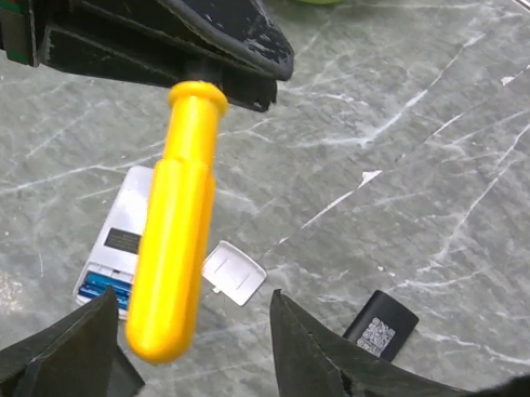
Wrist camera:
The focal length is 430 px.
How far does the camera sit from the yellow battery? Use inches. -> Approx. 4.6 inches.
